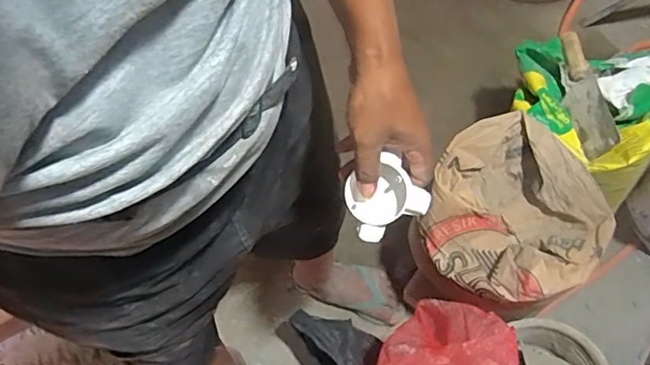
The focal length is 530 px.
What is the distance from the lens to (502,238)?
841 millimetres

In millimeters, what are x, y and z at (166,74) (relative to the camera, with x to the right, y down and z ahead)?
(-82, -57, 295)

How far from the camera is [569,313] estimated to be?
1131 mm

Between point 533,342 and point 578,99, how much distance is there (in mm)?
493

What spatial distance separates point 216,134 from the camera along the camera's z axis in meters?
0.332

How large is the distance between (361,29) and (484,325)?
531 millimetres

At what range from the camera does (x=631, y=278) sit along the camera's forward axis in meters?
1.120

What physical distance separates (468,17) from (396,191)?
1.186 meters

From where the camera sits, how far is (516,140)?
85.8cm

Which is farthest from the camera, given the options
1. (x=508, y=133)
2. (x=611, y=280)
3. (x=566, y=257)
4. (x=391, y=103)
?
(x=611, y=280)

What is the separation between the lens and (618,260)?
1.144 m

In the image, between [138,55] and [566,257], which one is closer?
[138,55]

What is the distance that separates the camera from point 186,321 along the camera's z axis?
0.701 meters

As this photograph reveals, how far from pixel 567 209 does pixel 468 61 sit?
0.786m

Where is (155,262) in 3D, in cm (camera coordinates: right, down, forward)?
(-15.9, 7.6, 53.3)

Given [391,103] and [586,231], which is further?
[586,231]

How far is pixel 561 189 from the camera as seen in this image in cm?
81.7

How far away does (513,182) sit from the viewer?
0.882 m

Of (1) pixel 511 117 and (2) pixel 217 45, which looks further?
(1) pixel 511 117

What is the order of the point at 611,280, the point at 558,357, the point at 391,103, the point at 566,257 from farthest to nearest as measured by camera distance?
1. the point at 611,280
2. the point at 558,357
3. the point at 566,257
4. the point at 391,103

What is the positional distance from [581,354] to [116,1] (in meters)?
1.016

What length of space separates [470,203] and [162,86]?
62.0cm

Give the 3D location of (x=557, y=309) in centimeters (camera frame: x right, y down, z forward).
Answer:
(52.8, 28.9, 115.1)
